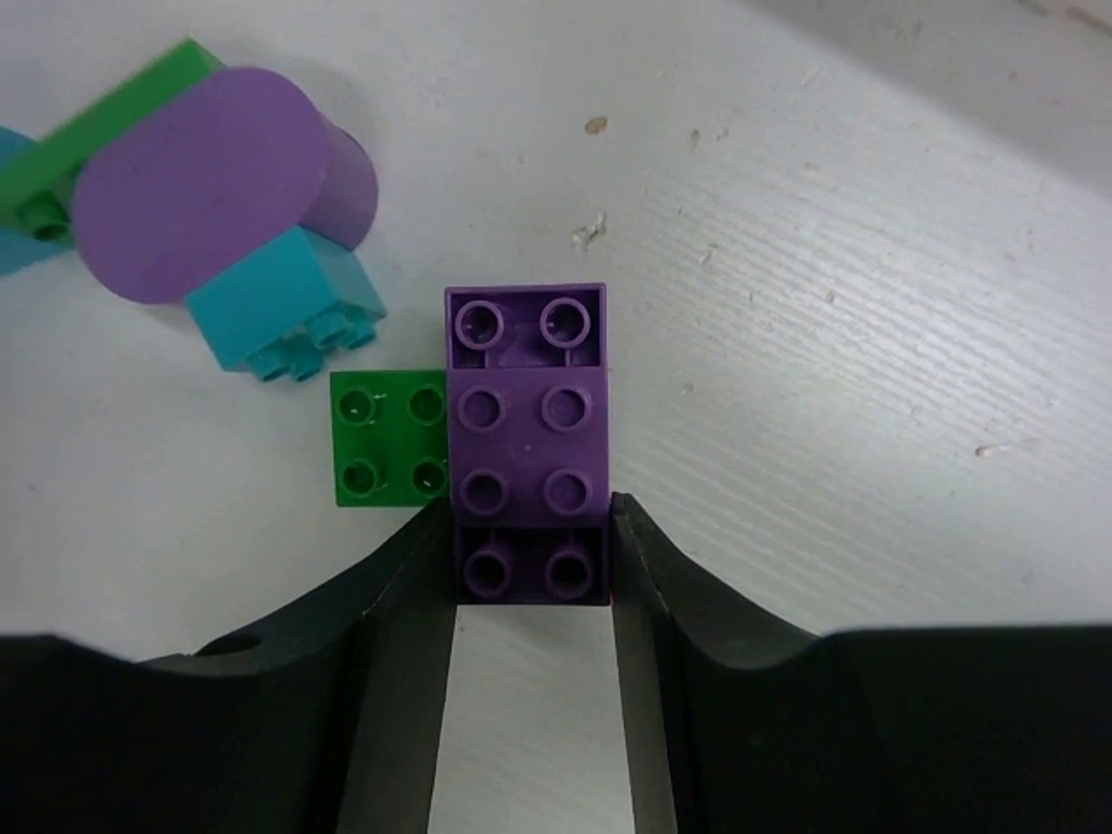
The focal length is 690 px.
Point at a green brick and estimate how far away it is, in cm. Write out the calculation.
Position in the image: (388, 412)
Opposite edges: (388, 373), (391, 507)
Span in pixels = √((391 − 388)² + (507 − 373)²) = 134 px
Physical span ≈ 3.0 cm
Depth = focal length × physical span ÷ span in pixels = 690 × 3.0 ÷ 134 = 15.4 cm
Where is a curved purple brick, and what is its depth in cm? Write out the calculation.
Position in the image: (237, 164)
Opposite edges: (189, 89), (240, 257)
Span in pixels = √((240 − 189)² + (257 − 89)²) = 176 px
Physical span ≈ 3.8 cm
Depth = focal length × physical span ÷ span in pixels = 690 × 3.8 ÷ 176 = 14.9 cm
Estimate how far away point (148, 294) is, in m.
0.151
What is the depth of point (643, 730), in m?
0.090
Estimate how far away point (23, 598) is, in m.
0.192
